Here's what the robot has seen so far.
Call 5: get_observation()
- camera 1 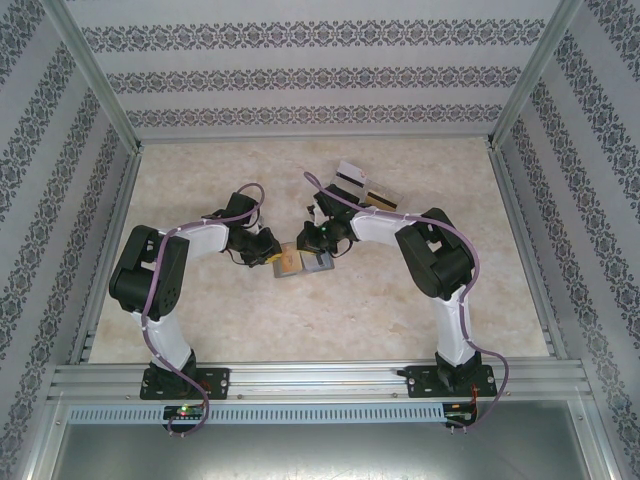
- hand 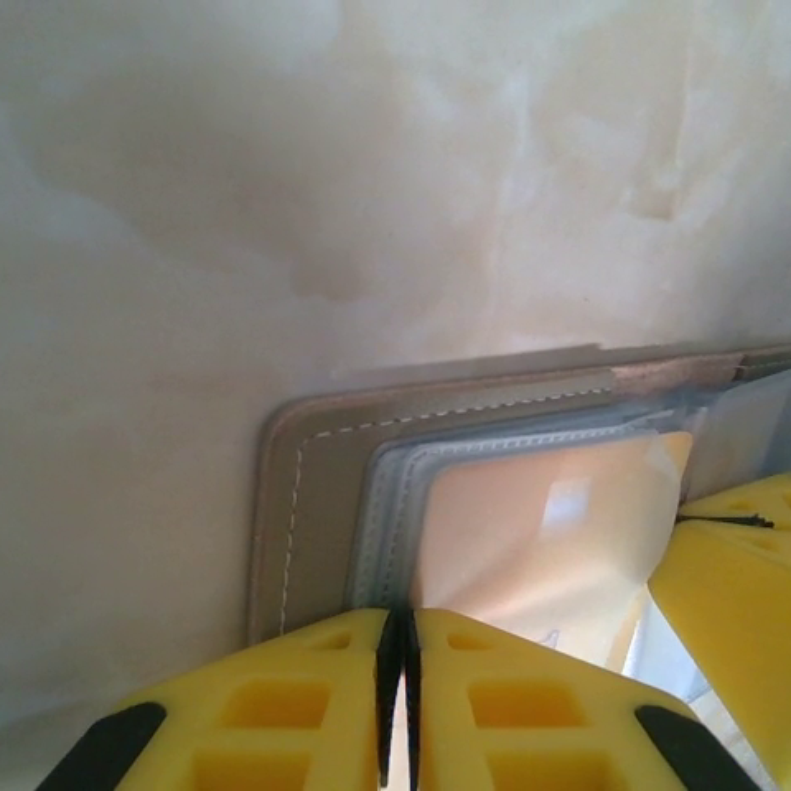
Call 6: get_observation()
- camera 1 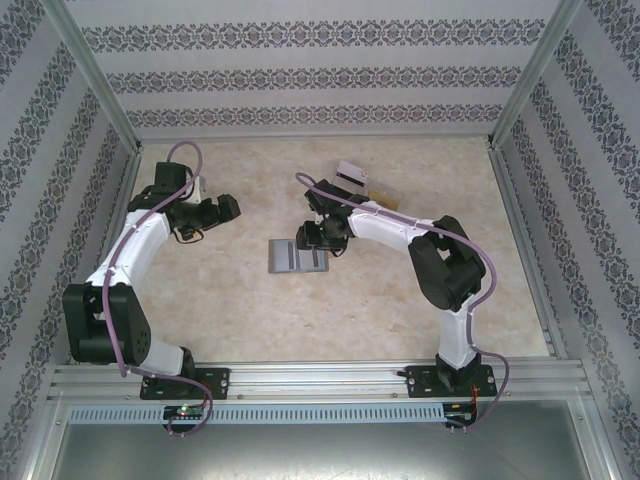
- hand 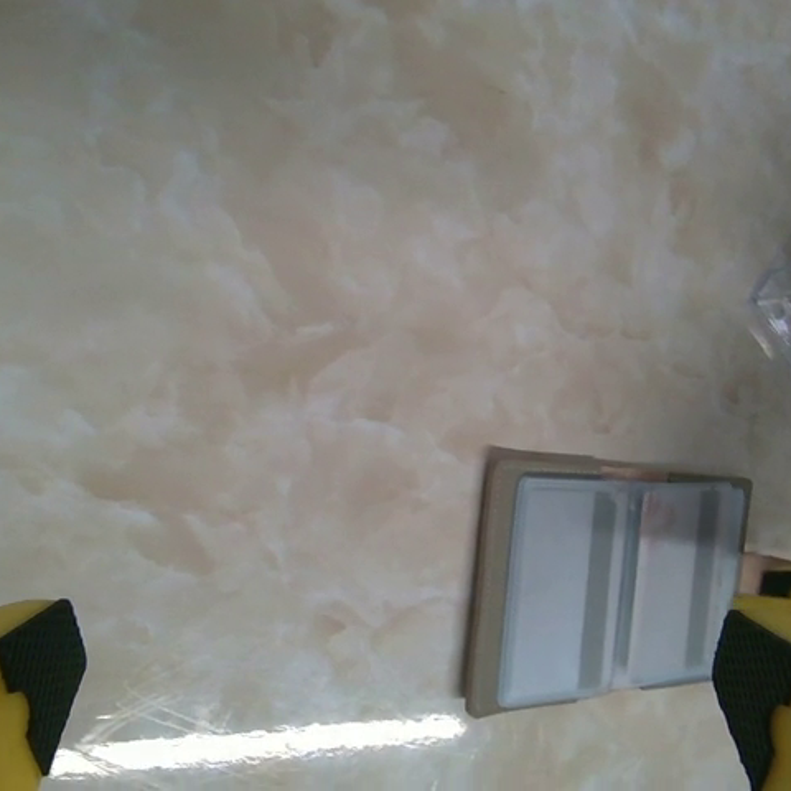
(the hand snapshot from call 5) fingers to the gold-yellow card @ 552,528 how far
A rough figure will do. Around 3 cm.
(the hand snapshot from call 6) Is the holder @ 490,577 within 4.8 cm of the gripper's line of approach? No.
